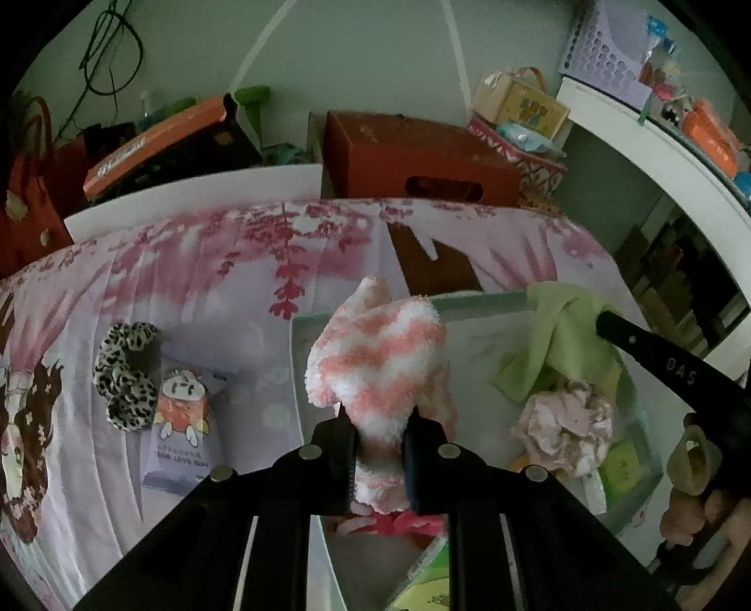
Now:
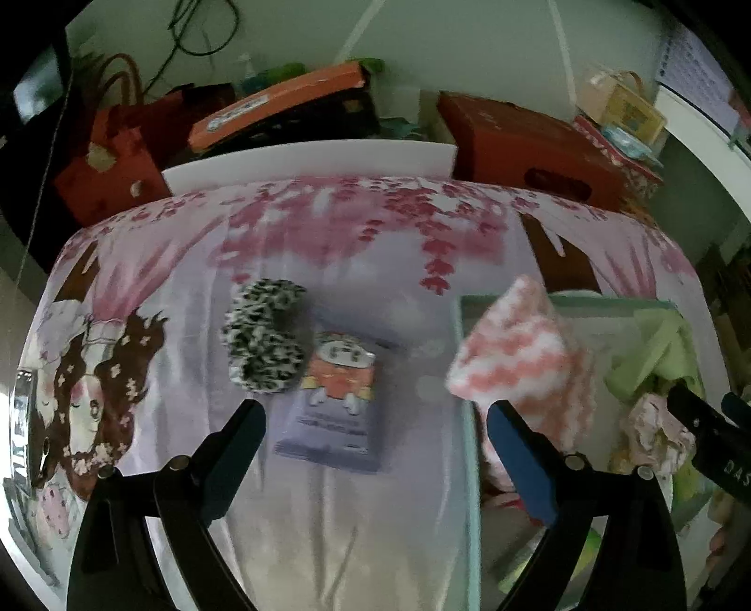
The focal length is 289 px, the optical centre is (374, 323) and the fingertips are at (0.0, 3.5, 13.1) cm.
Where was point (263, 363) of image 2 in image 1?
[126, 402]
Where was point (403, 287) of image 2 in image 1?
[251, 316]
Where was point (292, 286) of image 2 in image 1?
[145, 328]
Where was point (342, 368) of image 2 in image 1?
[180, 402]
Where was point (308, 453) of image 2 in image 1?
[167, 485]
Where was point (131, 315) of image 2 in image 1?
[37, 365]
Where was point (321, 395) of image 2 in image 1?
[168, 429]
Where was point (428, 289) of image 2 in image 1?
[276, 315]
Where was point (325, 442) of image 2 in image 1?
[181, 474]
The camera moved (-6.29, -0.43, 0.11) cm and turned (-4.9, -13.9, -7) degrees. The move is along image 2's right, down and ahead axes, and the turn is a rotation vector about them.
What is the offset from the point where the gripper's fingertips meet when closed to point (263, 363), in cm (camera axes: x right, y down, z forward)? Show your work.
Match in image 1: (126, 402)
Lens distortion: too large to triangulate
Depth ≈ 17.3 cm
Right of the camera ≈ -7.1 cm
Down from the camera ≈ 2.5 cm
Offset = (right, down, depth) - fingertips = (-7.1, 2.5, 17.3) - (0.0, 3.5, 13.1) = (-7.1, -1.0, 4.2) cm
Is that point where the fingertips would close? no
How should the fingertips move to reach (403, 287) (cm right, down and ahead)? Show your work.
Match in image 1: (251, 316)
Lens distortion: too large to triangulate
Depth ≈ 22.7 cm
Right of the camera = (x - centre x) * depth / focal length = (403 - 374) * 22.7 / 289 = 2.3 cm
Down from the camera = (y - centre y) * depth / focal length = (287 - 323) * 22.7 / 289 = -2.8 cm
Offset = (right, down, depth) - fingertips = (2.3, -2.8, 22.7) - (0.0, 3.5, 13.1) = (2.3, -6.3, 9.6) cm
Is that point where the fingertips would close? no
